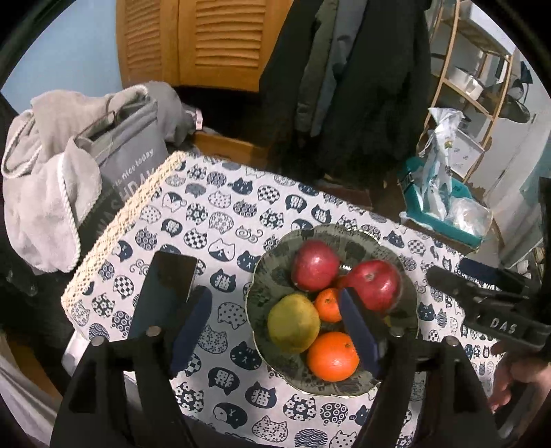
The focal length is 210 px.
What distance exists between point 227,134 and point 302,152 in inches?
14.70

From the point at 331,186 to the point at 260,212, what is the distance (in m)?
0.511

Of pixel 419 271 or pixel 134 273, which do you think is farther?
pixel 419 271

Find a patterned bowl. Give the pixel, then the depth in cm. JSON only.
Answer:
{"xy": [272, 276], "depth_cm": 31.4}

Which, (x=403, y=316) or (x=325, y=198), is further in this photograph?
(x=325, y=198)

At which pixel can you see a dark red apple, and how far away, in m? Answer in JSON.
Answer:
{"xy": [374, 284], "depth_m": 0.198}

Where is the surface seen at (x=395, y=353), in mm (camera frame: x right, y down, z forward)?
(46, 45, 60)

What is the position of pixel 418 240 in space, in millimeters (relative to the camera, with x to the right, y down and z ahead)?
(288, 15, 352)

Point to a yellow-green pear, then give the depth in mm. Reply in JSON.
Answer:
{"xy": [293, 323], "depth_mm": 214}

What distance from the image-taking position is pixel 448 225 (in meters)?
0.441

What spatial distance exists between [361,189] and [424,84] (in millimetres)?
468

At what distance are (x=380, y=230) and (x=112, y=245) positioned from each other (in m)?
0.476

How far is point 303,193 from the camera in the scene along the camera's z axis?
0.381 meters

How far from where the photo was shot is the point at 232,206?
366mm

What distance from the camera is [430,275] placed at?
143 millimetres

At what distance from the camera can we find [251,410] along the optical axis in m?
0.184

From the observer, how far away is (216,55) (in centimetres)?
47.2

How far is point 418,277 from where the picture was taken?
0.992ft

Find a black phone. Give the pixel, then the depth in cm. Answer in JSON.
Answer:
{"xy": [165, 293], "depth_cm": 26.0}

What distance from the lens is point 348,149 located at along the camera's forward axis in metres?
0.501

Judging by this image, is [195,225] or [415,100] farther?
[415,100]
